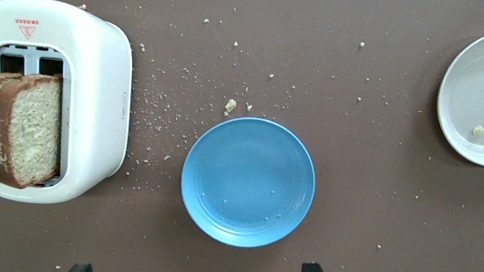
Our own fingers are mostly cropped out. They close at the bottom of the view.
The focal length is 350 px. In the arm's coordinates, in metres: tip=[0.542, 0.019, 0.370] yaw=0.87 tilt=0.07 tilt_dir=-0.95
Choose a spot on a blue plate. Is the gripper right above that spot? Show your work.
Blue plate: at (249, 181)
Where the gripper would land: (218, 140)
Error right in the image ≈ 0.045 m
Error up in the image ≈ -0.066 m
Image right, in the arm's axes = (cos(yaw), sin(yaw)) = (cos(0.87), sin(0.87)) = (0.645, 0.764)
Image up, in the arm's axes = (-sin(yaw), cos(yaw)) = (-0.764, 0.645)
Move = error right · image right + error up · image up = 0.045 · (0.645, 0.764) + (-0.066) · (-0.764, 0.645) = (0.079, -0.008) m
Target = tip + move = (0.542, 0.019) + (0.079, -0.008) = (0.621, 0.011) m
Distance to move = √(0.079² + (-0.008)²) = 0.079 m
Lined up (within 0.02 m)? 0.079 ≥ 0.02, so no
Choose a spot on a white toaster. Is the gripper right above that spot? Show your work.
White toaster: at (81, 87)
Where the gripper would land: (218, 140)
Error right in the image ≈ -0.139 m
Error up in the image ≈ 0.083 m
Image right, in the arm's axes = (cos(yaw), sin(yaw)) = (cos(0.87), sin(0.87)) = (0.645, 0.764)
Image up, in the arm's axes = (-sin(yaw), cos(yaw)) = (-0.764, 0.645)
Move = error right · image right + error up · image up = -0.139 · (0.645, 0.764) + 0.083 · (-0.764, 0.645) = (-0.153, -0.053) m
Target = tip + move = (0.542, 0.019) + (-0.153, -0.053) = (0.389, -0.034) m
Distance to move = √((-0.153)² + (-0.053)²) = 0.162 m
Lined up (within 0.02 m)? 0.162 ≥ 0.02, so no
